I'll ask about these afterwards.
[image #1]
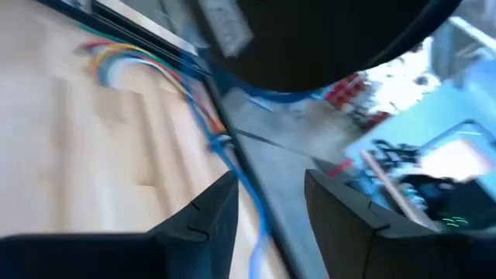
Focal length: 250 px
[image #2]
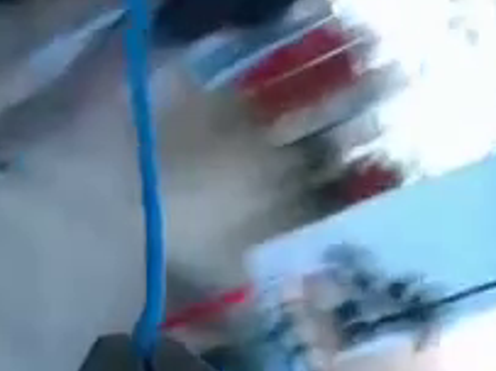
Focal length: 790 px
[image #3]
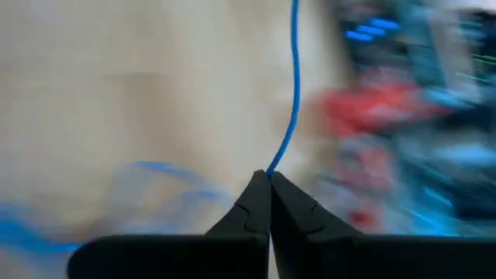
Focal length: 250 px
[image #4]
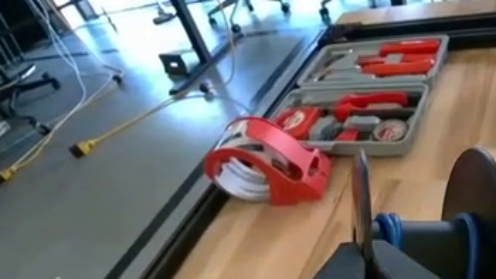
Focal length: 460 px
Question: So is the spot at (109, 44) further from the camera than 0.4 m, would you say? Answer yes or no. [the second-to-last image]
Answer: no

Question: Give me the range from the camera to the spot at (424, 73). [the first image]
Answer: 3.71 m or so.

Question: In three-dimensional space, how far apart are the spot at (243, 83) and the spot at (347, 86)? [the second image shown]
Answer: Close to 0.57 m.

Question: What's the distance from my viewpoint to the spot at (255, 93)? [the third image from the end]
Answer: Maybe 4.64 m.

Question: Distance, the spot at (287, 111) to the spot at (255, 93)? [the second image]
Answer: They're about 0.21 m apart.

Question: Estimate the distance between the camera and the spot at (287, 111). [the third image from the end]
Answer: The camera is 4.61 m from the spot at (287, 111).

